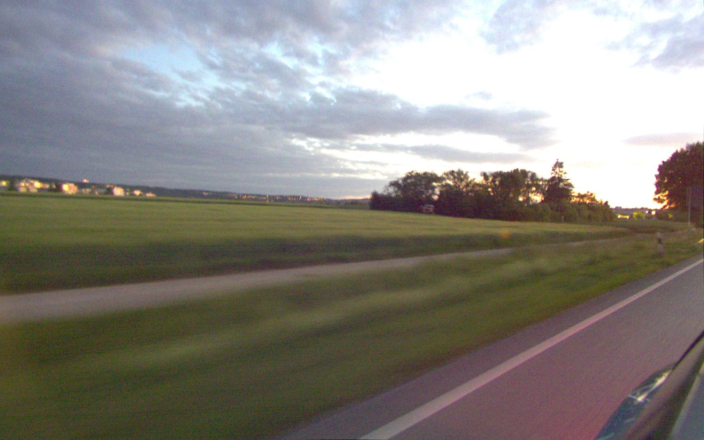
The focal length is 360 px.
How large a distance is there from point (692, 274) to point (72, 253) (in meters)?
17.0

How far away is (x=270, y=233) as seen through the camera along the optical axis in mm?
16383

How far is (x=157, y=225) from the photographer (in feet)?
55.5

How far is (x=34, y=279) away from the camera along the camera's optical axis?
8679mm

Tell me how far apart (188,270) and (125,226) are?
6.00m

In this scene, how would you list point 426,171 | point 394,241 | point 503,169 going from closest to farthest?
point 394,241 < point 503,169 < point 426,171

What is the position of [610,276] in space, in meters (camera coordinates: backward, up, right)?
(-9.70, -1.55, 7.01)

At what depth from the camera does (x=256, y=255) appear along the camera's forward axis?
13.1m

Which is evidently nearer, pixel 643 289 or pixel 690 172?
pixel 643 289

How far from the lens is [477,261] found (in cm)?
1333

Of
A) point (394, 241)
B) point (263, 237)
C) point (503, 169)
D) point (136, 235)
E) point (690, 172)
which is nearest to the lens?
point (136, 235)

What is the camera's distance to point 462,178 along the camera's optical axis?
2993 inches

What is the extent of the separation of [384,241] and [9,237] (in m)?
13.8

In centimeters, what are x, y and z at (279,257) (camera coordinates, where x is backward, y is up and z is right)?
(-1315, -144, -247)

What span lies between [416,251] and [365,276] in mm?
8245

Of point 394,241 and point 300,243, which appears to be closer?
point 300,243

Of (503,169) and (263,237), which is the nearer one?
(263,237)

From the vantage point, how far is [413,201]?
7721cm

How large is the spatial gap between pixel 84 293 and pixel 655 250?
23040 mm

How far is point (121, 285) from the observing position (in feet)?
31.1

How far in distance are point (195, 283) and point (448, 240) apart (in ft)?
46.7

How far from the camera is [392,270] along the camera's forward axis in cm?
1111

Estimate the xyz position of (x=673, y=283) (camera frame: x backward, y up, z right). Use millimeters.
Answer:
(-8537, -1520, 7645)
